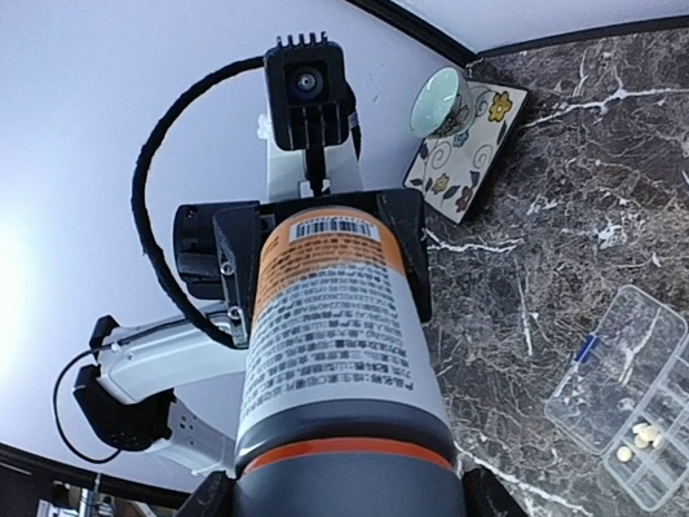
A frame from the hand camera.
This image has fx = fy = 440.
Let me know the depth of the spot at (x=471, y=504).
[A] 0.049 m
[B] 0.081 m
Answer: B
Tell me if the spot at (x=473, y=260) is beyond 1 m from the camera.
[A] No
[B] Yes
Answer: A
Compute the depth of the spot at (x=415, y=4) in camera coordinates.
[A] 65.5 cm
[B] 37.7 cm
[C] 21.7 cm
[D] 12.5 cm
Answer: A
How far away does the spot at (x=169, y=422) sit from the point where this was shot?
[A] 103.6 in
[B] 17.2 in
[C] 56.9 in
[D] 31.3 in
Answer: B
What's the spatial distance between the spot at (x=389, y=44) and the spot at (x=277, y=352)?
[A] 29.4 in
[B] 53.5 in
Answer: A
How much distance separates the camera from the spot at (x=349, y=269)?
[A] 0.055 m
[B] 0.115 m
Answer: B
